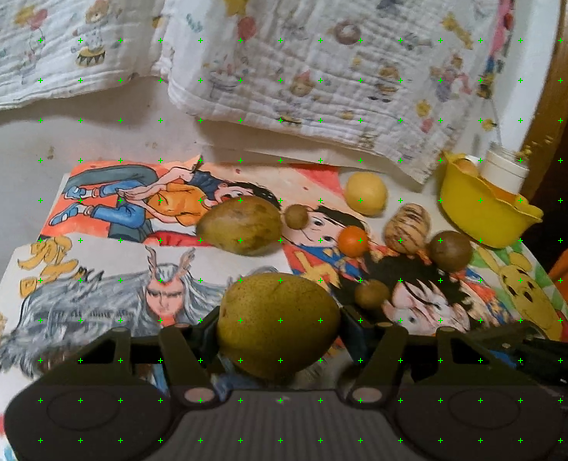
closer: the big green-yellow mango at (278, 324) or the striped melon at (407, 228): the big green-yellow mango
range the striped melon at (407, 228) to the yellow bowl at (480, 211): 0.181 meters
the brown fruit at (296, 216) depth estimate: 0.302 meters
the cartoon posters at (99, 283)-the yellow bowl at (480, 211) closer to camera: the cartoon posters
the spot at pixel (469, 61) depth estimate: 0.313 meters
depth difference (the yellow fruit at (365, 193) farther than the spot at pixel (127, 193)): 0.077 meters
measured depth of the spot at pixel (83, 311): 0.154 meters
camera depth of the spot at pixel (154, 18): 0.218 meters
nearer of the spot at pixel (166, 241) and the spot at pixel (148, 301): the spot at pixel (148, 301)
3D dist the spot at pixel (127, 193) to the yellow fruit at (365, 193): 0.285 meters
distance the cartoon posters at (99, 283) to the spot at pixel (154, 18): 0.269 meters
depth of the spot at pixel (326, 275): 0.260 meters
